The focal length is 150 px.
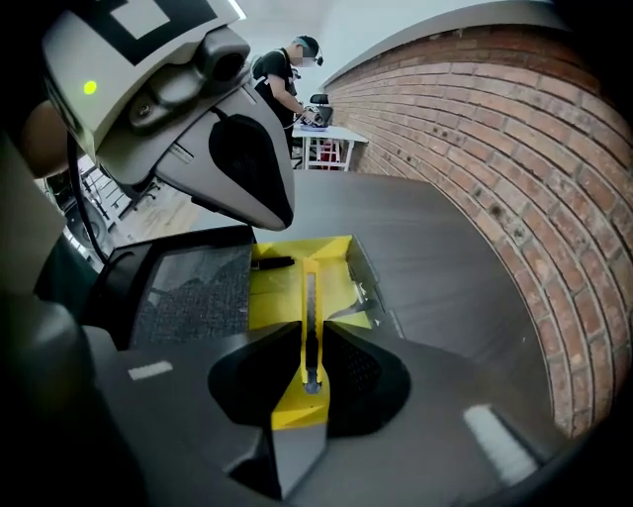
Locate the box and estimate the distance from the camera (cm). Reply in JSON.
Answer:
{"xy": [330, 267], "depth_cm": 22.1}

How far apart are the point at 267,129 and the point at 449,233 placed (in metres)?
0.432

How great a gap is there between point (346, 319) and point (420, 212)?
353 mm

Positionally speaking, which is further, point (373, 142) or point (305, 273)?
point (373, 142)

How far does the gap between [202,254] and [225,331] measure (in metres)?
0.097

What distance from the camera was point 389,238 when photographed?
27.7 cm

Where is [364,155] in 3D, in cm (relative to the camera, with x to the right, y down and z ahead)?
(39.0, -75.8, 106.8)

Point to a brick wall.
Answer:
[513,179]

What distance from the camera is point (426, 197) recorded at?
0.414 metres

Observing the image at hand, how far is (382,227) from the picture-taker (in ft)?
0.972

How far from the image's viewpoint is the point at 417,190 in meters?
0.438

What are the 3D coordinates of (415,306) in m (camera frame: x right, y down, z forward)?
(0.146, 0.083, 0.189)

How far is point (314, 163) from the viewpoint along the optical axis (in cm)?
111.0

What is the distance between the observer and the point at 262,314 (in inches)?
6.81

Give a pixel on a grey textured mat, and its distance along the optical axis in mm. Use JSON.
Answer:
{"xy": [193, 287], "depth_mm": 126}

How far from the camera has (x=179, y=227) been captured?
1224 mm

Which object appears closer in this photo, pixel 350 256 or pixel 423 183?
pixel 350 256

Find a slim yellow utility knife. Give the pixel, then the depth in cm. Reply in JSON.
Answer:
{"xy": [310, 307], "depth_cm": 11.7}

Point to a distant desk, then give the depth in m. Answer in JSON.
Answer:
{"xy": [326, 134], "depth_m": 0.985}

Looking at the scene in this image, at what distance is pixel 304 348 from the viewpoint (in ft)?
0.336

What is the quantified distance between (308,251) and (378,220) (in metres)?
0.188

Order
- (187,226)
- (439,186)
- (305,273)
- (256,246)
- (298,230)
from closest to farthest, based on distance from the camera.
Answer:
(305,273) → (256,246) → (298,230) → (439,186) → (187,226)
